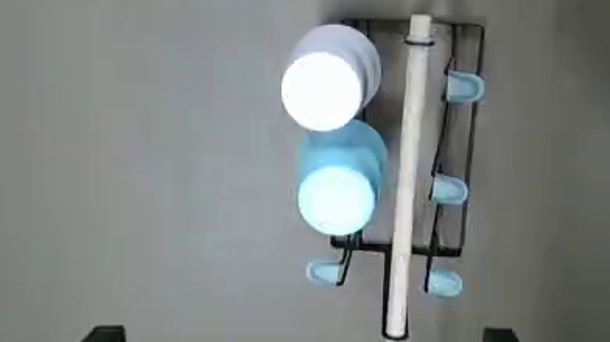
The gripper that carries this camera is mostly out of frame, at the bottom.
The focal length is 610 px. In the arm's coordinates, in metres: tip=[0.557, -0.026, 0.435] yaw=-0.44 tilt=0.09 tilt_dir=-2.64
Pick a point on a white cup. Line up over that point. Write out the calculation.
White cup: pixel (333, 80)
Going straight down, the gripper lands at: (359, 119)
Offset right in the picture ≈ -0.014 m
Offset up in the picture ≈ 0.040 m
Picture right, in the arm's axes = (cos(yaw), sin(yaw)) = (cos(-0.44), sin(-0.44)) = (0.905, -0.426)
Picture up, in the arm's axes = (-sin(yaw), cos(yaw)) = (0.426, 0.905)
Move = offset right · picture right + offset up · picture up = -0.014 · (0.905, -0.426) + 0.040 · (0.426, 0.905) = (0.004, 0.042) m
New position = tip + move = (0.557, -0.026) + (0.004, 0.042) = (0.561, 0.016) m
Length of the move = √(0.004² + 0.042²) = 0.042 m
Already lined up (within 0.02 m)? 0.042 ≥ 0.02, so no
